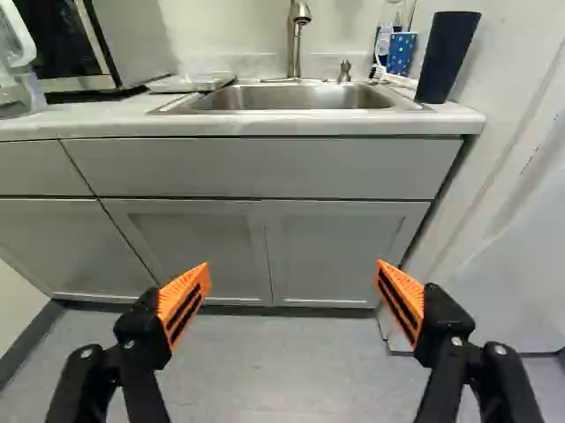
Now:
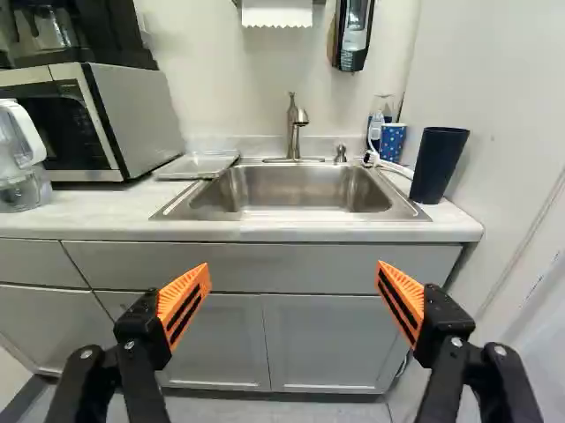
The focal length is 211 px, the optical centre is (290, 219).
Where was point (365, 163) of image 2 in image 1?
[371, 79]
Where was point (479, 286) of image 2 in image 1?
[476, 180]
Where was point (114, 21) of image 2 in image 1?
out of view
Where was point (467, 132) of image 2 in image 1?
[478, 15]
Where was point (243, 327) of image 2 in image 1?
[246, 237]
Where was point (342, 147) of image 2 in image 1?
[347, 62]
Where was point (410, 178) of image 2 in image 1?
[416, 89]
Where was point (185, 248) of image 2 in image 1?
[186, 144]
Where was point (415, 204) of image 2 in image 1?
[420, 103]
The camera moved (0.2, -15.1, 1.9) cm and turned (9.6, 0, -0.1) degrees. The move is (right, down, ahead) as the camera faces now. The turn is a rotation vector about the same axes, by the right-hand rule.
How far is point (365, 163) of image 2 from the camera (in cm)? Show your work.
In image 1: (371, 79)
Lens distortion: small
Corrected for the turn = (371, 79) rotated by (-9.6, 0, 0.1) degrees = (364, 125)
Disparity in y = 125 - 163 = -38 px
Pixels from centre = 125 - 219 = -94 px
Depth = (focal length × move down - pixels from centre × move ahead) / disparity = (211 × (-15.1) - (-94) × 1.9) / (-38) = (-3186.1 - (-178.6)) / (-38) = -3007.5 / (-38) = 79.1 cm
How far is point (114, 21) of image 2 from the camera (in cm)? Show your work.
In image 1: out of view, so can't triangulate
Depth ≈ 56.7 cm
